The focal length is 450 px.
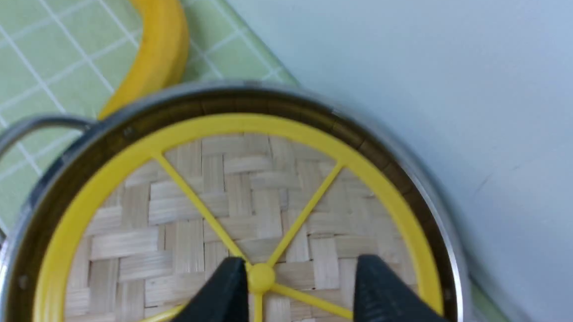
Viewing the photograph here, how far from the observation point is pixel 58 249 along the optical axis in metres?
0.24

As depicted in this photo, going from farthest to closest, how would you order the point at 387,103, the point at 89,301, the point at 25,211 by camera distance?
the point at 387,103, the point at 25,211, the point at 89,301

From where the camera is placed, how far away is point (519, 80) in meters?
0.23

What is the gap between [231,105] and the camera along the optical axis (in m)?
0.32

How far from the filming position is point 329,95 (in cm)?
38.7

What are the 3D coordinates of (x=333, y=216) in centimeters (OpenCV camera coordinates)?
(2.6, 3.2, 25.6)

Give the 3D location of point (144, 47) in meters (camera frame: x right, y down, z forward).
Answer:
(-0.113, -0.091, 0.364)

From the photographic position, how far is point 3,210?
33.2cm

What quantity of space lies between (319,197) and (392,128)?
0.11m

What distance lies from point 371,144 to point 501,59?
0.10 m

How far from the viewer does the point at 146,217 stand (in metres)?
0.24

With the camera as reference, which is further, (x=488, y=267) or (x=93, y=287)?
(x=488, y=267)

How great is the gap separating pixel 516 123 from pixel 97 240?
23.5 centimetres

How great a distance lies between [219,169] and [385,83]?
135 millimetres

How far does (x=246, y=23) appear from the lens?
16.71 inches

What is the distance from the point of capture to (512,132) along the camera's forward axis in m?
0.26

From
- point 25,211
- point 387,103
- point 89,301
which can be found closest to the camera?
point 89,301

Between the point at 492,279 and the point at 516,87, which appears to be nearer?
the point at 516,87

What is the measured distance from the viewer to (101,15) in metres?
0.40

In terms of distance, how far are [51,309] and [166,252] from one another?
2.47 inches

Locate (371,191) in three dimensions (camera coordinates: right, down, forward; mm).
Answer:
(52, 19, 272)

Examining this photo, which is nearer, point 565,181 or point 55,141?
point 565,181

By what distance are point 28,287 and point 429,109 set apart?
0.862ft
